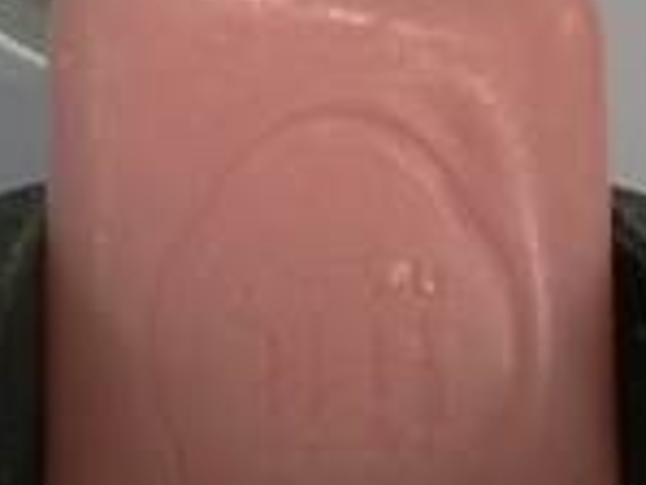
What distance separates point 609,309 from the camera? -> 0.082 m
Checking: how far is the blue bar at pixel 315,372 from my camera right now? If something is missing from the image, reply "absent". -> absent
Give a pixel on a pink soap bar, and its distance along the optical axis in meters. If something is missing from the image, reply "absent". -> 331,339, 0.075 m
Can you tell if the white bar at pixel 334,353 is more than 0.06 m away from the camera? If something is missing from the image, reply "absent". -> absent
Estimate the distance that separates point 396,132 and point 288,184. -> 0.010 m
